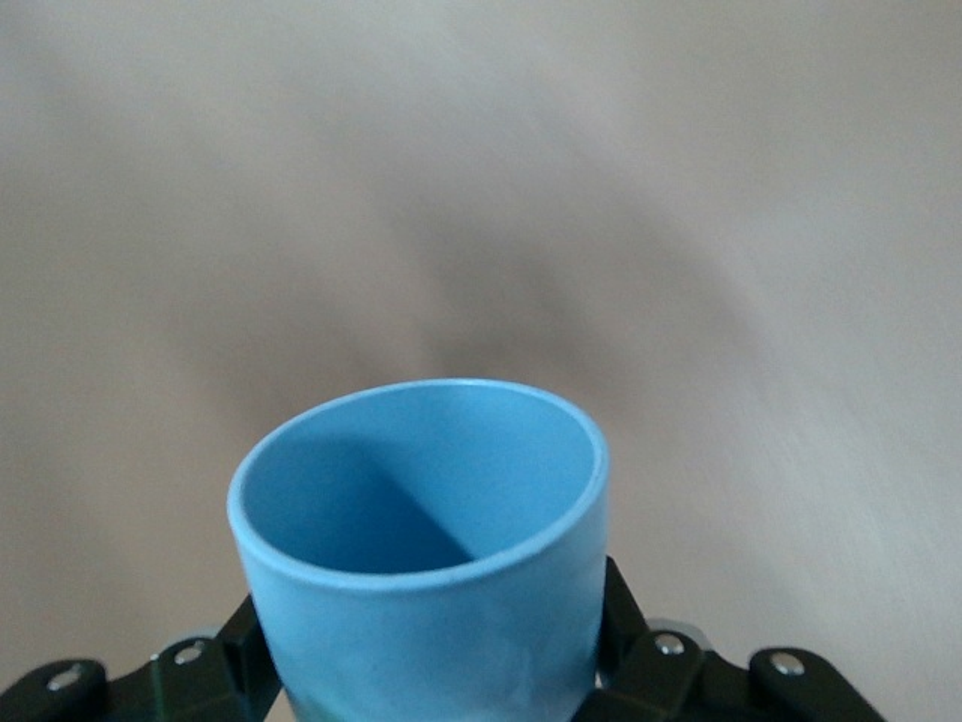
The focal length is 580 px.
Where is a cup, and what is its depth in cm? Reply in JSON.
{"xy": [418, 522], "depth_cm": 16.2}
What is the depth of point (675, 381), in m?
0.263
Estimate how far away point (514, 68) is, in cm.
27.9
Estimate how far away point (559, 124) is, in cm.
27.3
